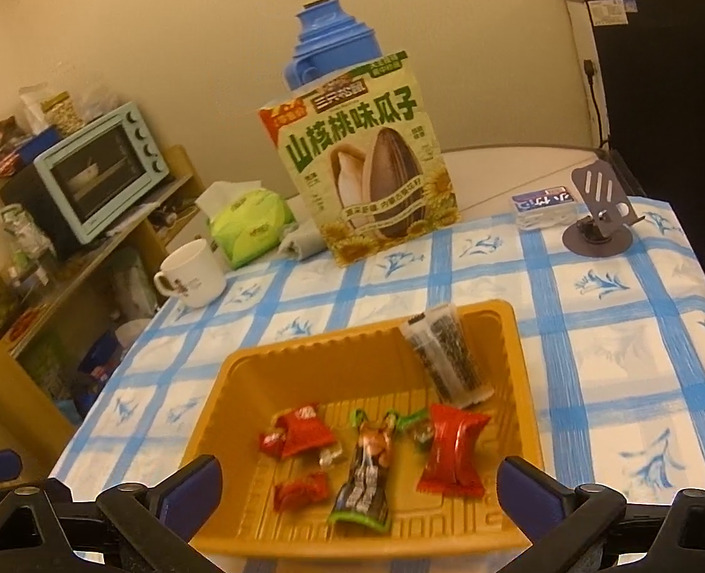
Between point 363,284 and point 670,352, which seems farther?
point 363,284

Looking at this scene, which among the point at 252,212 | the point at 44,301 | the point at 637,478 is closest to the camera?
the point at 637,478

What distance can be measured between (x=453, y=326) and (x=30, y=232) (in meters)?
1.256

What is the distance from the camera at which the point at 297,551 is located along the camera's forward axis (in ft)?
0.824

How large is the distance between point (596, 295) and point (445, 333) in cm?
19.0

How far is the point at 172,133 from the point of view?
1.434m

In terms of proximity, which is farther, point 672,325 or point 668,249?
point 668,249

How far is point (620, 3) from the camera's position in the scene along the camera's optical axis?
25.96 inches

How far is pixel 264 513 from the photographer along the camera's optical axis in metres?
0.358

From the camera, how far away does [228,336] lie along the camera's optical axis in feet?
2.019

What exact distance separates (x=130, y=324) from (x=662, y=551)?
4.583 ft

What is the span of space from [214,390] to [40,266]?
3.078 feet

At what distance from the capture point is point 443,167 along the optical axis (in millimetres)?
612

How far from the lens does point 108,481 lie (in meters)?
0.461

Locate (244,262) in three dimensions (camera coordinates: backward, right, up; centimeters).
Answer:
(-78.8, -18.4, 4.2)

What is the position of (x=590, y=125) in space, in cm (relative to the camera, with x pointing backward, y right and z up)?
(-110.5, 63.4, 45.7)

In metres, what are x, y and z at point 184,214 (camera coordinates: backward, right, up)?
(-1.455, -0.545, 0.244)

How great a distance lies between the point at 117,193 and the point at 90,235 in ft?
0.616

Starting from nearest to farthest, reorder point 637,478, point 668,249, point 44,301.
point 637,478 < point 668,249 < point 44,301

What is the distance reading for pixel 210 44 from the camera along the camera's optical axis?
1.227m

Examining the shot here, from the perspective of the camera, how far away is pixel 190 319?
70.4 cm

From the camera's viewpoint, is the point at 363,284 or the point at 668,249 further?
the point at 363,284

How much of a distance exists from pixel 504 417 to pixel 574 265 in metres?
0.244
